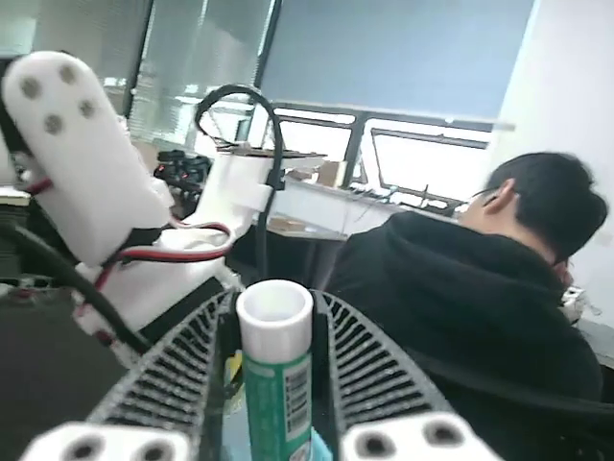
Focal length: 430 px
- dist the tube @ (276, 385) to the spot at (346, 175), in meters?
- 3.013 m
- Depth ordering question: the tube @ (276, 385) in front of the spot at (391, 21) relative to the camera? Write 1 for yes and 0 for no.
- 1
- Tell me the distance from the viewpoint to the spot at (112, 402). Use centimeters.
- 7.9 cm
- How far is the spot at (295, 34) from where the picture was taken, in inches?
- 135.2 in
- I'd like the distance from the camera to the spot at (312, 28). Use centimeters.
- 333.8 cm
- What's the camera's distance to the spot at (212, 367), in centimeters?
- 9.3 cm
